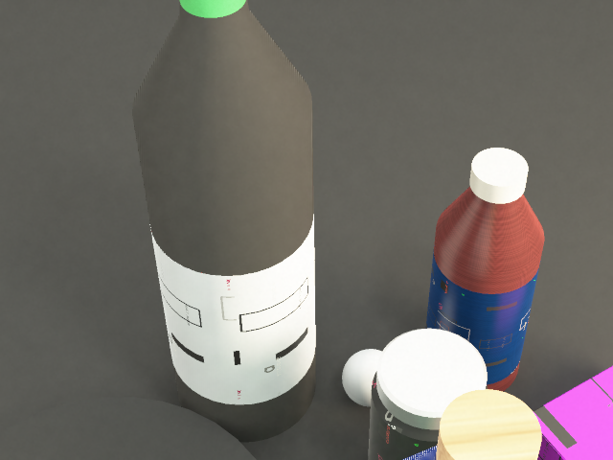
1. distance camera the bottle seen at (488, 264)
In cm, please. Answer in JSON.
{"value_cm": 63.4}
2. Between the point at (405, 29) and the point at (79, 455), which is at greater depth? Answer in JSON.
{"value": "point at (405, 29)"}
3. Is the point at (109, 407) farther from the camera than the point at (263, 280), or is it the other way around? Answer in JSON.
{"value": "point at (109, 407)"}
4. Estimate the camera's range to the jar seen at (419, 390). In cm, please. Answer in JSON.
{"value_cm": 58.9}
